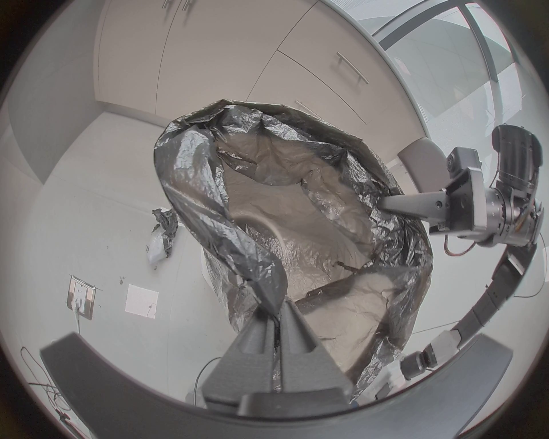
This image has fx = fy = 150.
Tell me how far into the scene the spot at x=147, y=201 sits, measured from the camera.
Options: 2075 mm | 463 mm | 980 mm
463 mm
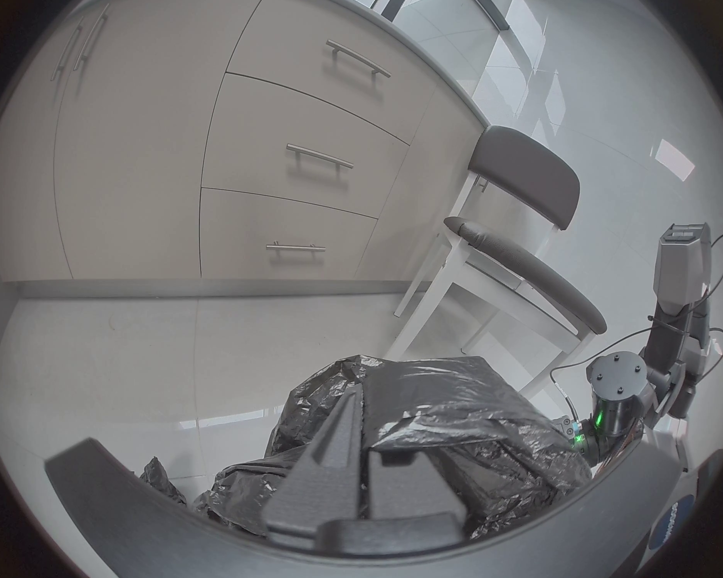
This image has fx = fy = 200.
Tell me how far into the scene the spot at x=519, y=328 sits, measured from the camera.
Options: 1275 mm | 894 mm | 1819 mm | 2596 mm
894 mm
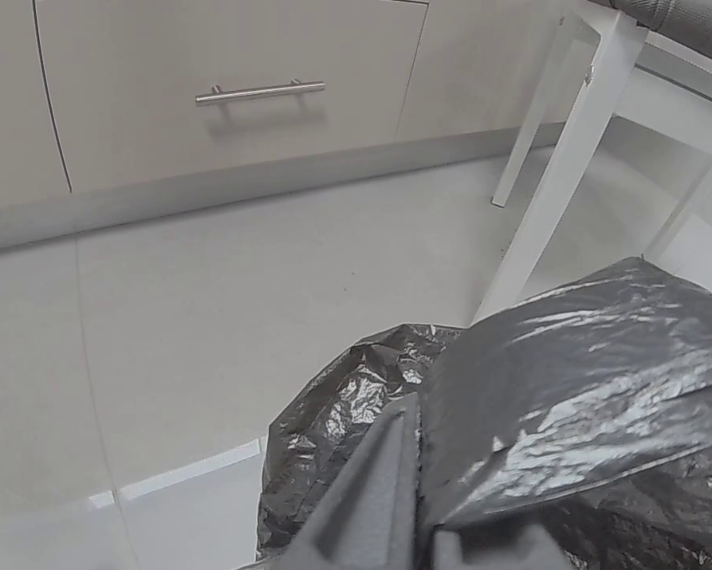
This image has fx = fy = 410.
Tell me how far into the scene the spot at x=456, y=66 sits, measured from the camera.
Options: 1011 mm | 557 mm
557 mm
